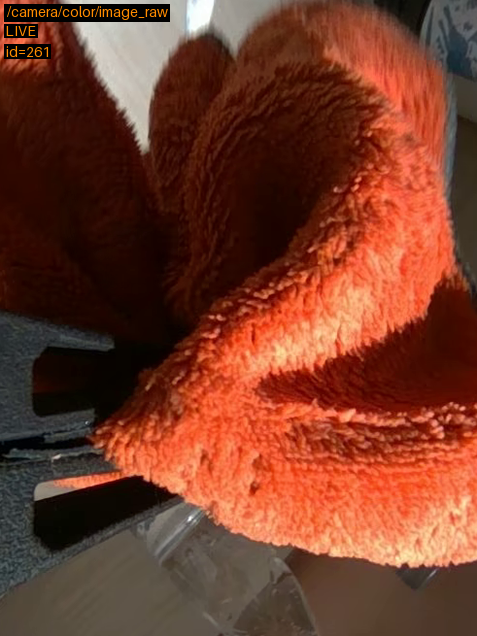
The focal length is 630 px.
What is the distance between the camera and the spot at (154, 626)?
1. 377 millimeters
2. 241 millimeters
1
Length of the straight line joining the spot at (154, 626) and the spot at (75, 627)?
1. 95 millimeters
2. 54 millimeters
2
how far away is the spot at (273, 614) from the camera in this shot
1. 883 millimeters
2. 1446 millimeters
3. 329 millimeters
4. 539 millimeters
3
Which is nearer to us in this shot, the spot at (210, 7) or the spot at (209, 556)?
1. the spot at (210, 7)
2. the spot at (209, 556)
1
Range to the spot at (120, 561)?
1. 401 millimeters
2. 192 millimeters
1
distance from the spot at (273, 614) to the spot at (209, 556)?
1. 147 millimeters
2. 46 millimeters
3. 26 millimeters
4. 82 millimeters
2
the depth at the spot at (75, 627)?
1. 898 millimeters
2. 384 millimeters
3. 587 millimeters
2
